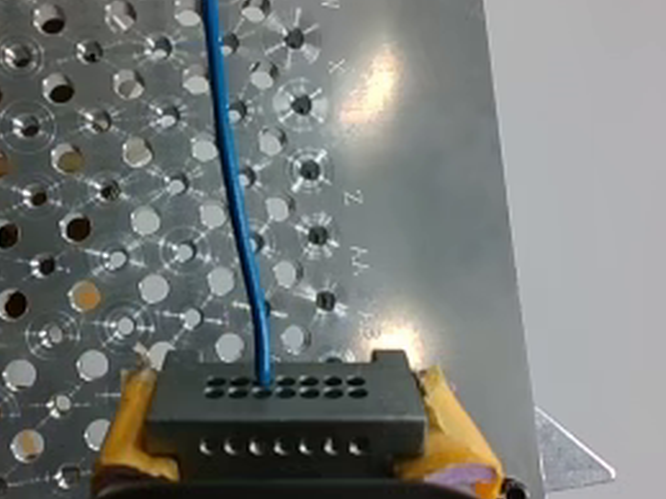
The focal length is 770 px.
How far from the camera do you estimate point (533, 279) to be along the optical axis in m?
0.267

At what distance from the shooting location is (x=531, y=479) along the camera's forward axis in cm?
24.3

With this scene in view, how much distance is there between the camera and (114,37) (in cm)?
22.5

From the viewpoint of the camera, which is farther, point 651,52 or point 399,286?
point 651,52

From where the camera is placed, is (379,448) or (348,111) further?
(348,111)

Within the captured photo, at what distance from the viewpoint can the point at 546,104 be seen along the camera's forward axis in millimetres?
271

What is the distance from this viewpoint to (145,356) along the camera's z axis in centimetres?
21.7

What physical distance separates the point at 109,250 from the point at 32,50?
0.201ft

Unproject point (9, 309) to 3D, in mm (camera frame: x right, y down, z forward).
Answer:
(-92, 17, 213)

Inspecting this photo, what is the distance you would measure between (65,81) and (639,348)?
0.678 ft

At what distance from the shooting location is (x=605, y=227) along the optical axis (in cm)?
27.4

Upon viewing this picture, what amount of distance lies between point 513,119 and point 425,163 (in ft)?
0.138

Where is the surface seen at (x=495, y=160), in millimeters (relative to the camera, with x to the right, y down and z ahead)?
(50, -28, 249)

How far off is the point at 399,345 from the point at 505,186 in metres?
0.060

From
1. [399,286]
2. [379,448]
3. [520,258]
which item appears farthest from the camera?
[520,258]

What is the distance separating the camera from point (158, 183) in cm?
22.5

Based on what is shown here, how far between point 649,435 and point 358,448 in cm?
19.5

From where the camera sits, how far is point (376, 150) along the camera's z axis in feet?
0.790

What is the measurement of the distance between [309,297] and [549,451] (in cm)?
10.0

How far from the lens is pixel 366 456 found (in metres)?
0.112

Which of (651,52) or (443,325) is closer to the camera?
(443,325)

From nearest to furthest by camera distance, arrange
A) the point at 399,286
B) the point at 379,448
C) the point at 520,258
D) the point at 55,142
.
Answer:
the point at 379,448, the point at 55,142, the point at 399,286, the point at 520,258

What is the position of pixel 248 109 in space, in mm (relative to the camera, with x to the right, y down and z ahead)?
(-25, -42, 233)
